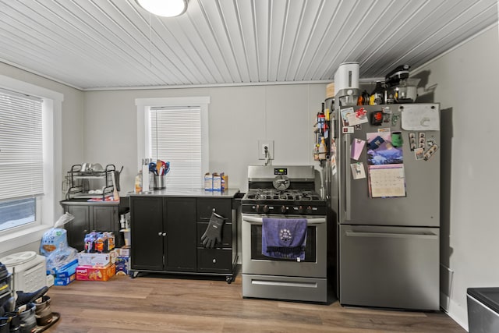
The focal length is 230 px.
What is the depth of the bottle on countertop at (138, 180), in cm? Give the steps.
Opposite edges: (139, 171), (139, 193)
True size ≈ 26.0 cm
Size in the image = 193 - 171 = 22 px
Distance from the camera = focal length · true size / size in the image = 230 · 26.0 / 22 = 271.8 cm
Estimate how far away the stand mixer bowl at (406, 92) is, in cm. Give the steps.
Opposite edges: (393, 90), (417, 90)
True size ≈ 22.4 cm
Size in the image = 417 - 393 = 24 px
Distance from the camera = focal length · true size / size in the image = 230 · 22.4 / 24 = 214.7 cm
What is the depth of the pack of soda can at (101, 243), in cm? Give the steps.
Opposite edges: (84, 242), (115, 242)
True size ≈ 35.9 cm
Size in the image = 115 - 84 = 31 px
Distance from the camera = focal length · true size / size in the image = 230 · 35.9 / 31 = 266.4 cm
